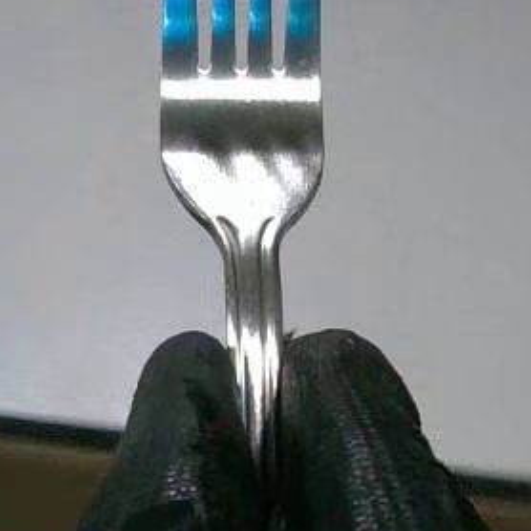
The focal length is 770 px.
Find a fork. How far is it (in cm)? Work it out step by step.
Pixel: (239, 123)
Opposite edges: (167, 173), (319, 173)
Apparent size = 319 - 167 = 152 px
Physical size: about 2.3 cm
Depth = focal length * physical size / apparent size = 770 * 2.3 / 152 = 11.7 cm
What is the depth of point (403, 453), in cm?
6.9
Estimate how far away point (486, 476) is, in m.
0.272
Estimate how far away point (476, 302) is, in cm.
34.2
